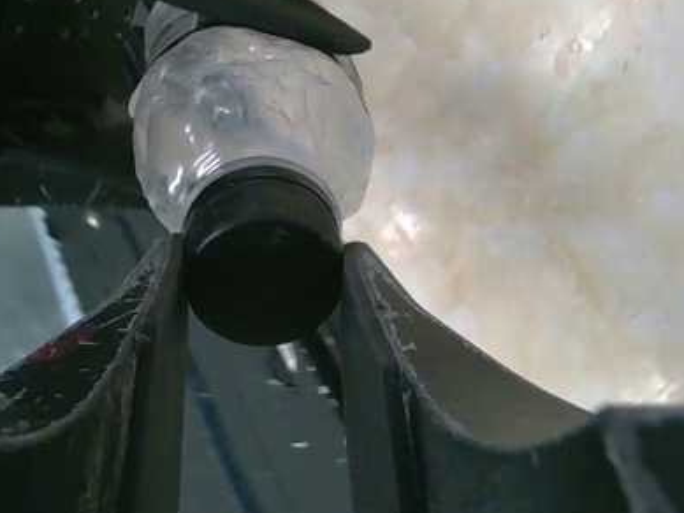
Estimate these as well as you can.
Would the black cap at pixel (261, 229) turn out narrow enough for fingers spreading to 5cm? Format: JSON
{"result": true}

Which way in the image, up or down, should the robot move the black cap at pixel (261, 229) to put it at the bottle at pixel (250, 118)? Format: JSON
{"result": "up"}

